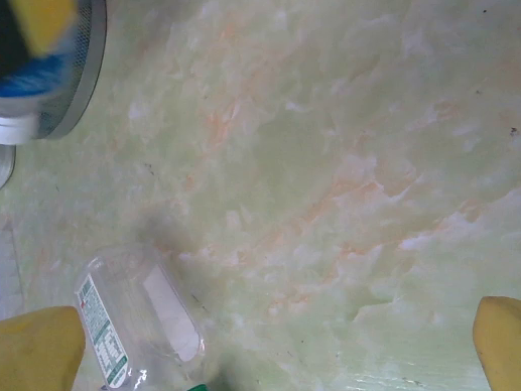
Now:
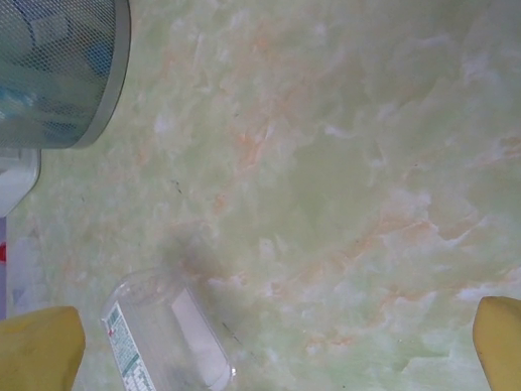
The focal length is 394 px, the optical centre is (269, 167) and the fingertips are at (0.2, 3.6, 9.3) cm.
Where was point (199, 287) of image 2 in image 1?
[170, 262]
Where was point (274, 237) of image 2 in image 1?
[240, 208]
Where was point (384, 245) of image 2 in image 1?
[337, 206]
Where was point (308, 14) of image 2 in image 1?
[271, 2]
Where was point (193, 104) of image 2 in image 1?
[166, 90]
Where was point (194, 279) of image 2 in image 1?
[166, 255]
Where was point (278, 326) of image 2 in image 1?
[243, 291]
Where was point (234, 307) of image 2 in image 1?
[202, 279]
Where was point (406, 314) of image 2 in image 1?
[357, 268]
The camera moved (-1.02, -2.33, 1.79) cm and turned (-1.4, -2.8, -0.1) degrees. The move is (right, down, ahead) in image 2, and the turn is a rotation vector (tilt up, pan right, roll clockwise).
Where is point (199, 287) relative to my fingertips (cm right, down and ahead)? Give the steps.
Match in image 1: (170, 262)
Lens distortion: small
With the camera's turn undone = (170, 262) rotated by (1.4, 2.8, 0.1) degrees = (191, 251)
Disparity in y = 251 - 287 = -36 px
Pixels from centre = 251 - 167 = 84 px
Depth = (focal length * move down - pixels from centre * move ahead) / disparity = (394 * (-2.33) - 84 * 1.79) / (-36) = (-918.02 - 150.36) / (-36) = -1068.38 / (-36) = 29.7 cm
Right of the camera = (x - centre x) * depth / focal length = (199 - 269) * 29.7 / 394 = -5.3 cm
Down from the camera = (y - centre y) * depth / focal length = (287 - 167) * 29.7 / 394 = 9.0 cm
From the fingertips = (right, down, depth) - fingertips = (-5.3, 9.0, 29.7) - (0.2, 3.6, 9.3) = (-5.5, 5.4, 20.4) cm
Would the fingertips close on that exact spot? no
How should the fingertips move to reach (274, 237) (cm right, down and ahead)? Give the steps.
Match in image 1: (240, 208)
Lens distortion: small
With the camera's turn undone = (240, 208) rotated by (1.4, 2.8, 0.1) degrees = (259, 198)
Disparity in y = 198 - 237 = -39 px
Pixels from centre = 198 - 167 = 31 px
Depth = (focal length * move down - pixels from centre * move ahead) / disparity = (394 * (-2.33) - 31 * 1.79) / (-39) = (-918.02 - 55.49) / (-39) = -973.51 / (-39) = 25.0 cm
Right of the camera = (x - centre x) * depth / focal length = (274 - 269) * 25.0 / 394 = 0.3 cm
Down from the camera = (y - centre y) * depth / focal length = (237 - 167) * 25.0 / 394 = 4.4 cm
From the fingertips = (right, down, depth) - fingertips = (0.3, 4.4, 25.0) - (0.2, 3.6, 9.3) = (0.1, 0.8, 15.7) cm
Would the fingertips close on that exact spot? no
